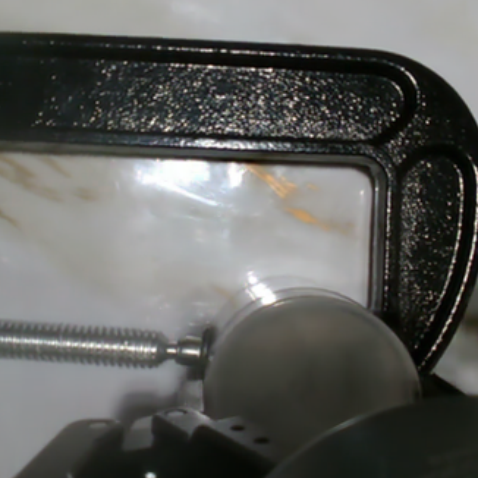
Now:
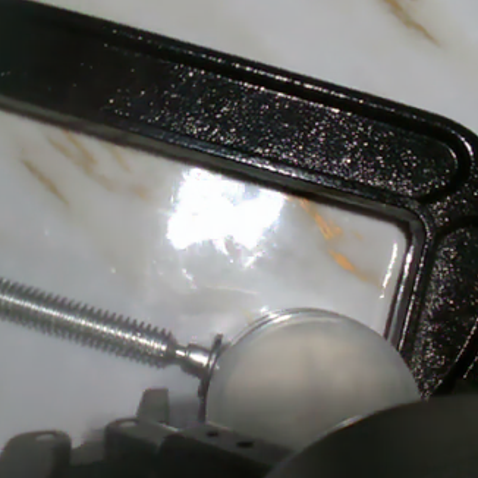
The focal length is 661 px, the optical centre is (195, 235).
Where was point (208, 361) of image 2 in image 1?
[201, 352]
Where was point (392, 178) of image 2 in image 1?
[341, 125]
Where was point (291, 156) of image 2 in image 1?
[235, 127]
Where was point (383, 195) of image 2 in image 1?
[336, 147]
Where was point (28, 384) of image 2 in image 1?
[30, 414]
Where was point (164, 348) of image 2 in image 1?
[155, 350]
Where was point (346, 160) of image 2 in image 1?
[292, 118]
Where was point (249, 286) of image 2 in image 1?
[221, 263]
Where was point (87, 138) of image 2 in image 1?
[19, 154]
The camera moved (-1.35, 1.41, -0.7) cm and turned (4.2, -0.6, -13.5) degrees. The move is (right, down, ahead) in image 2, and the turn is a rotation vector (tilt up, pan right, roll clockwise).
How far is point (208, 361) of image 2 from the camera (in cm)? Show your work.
In image 1: (201, 352)
Lens distortion: small
Without the rotation = (201, 352) rotated by (-4.2, 0.6, 13.5) degrees = (174, 401)
Disparity in y = 401 - 361 = 40 px
Pixels from centre = 401 - 235 = 166 px
Depth = (focal length * move down - pixels from centre * move ahead) / disparity = (661 * 1.41 - 166 * (-0.7)) / 40 = (932.01 - (-116.2)) / 40 = 1048.21 / 40 = 26.2 cm
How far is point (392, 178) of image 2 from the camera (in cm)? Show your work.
In image 1: (341, 125)
Lens distortion: small
Without the rotation = (341, 125) rotated by (-4.2, 0.6, 13.5) degrees = (363, 211)
Disparity in y = 211 - 178 = 33 px
Pixels from centre = 211 - 235 = -24 px
Depth = (focal length * move down - pixels from centre * move ahead) / disparity = (661 * 1.41 - (-24) * (-0.7)) / 33 = (932.01 - 16.8) / 33 = 915.21 / 33 = 27.7 cm
